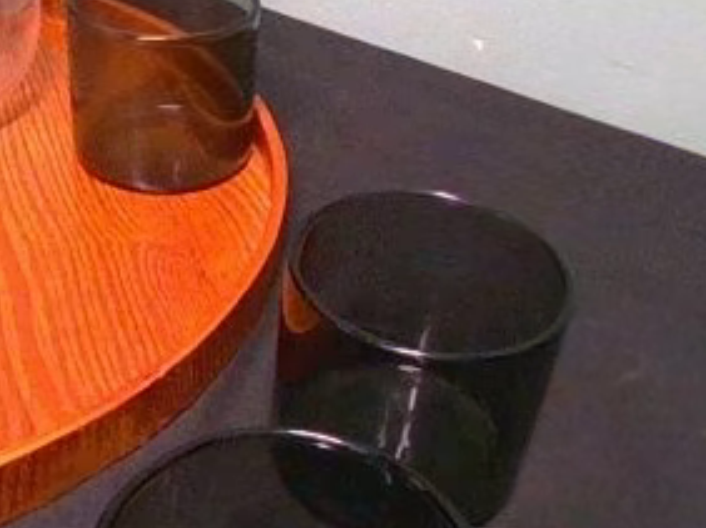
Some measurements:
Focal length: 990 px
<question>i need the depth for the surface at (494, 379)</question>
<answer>about 20.8 cm</answer>
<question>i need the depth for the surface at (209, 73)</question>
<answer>about 31.3 cm</answer>
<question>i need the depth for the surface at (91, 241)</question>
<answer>about 30.7 cm</answer>
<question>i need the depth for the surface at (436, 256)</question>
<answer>about 25.9 cm</answer>
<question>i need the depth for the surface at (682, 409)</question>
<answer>about 28.3 cm</answer>
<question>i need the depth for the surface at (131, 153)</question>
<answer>about 32.3 cm</answer>
